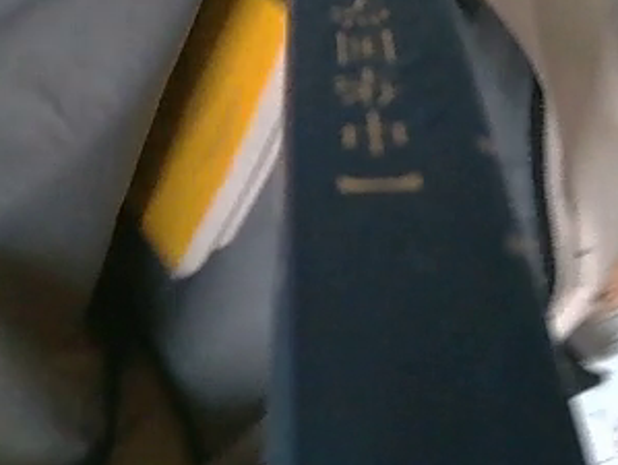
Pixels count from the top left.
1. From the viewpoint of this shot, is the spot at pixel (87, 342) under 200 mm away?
No
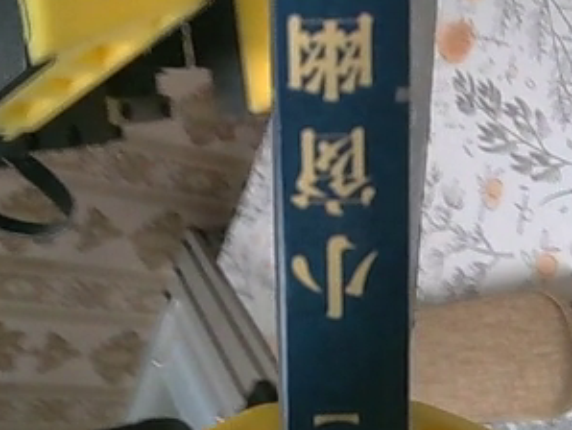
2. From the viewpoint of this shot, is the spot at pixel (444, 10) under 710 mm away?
Yes
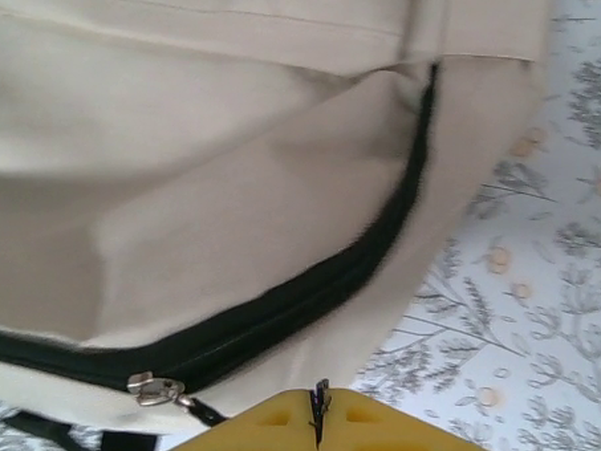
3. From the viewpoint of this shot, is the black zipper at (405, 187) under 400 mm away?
Yes
